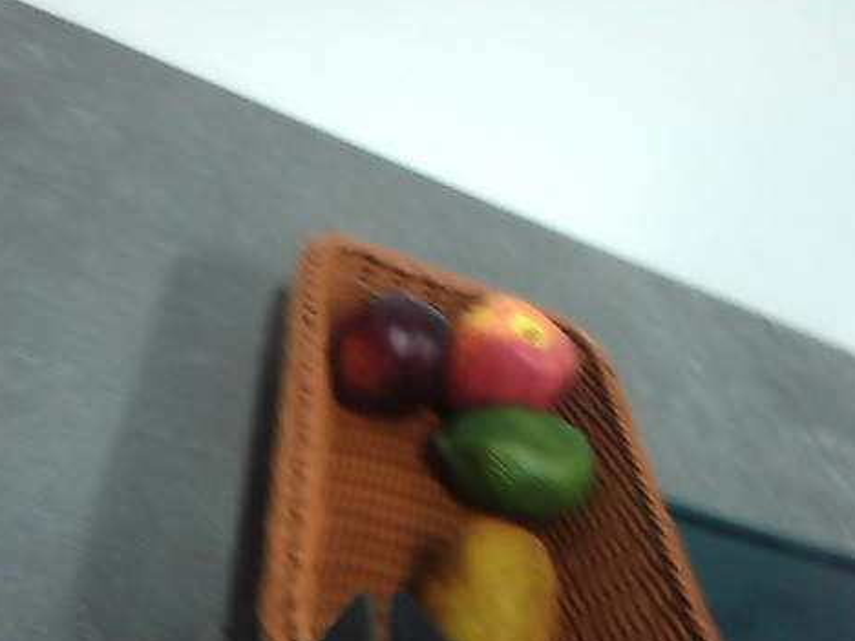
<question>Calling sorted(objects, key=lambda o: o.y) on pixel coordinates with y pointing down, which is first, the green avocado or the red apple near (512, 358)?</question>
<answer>The red apple.</answer>
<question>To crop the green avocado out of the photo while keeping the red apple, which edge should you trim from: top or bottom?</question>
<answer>Bottom.</answer>
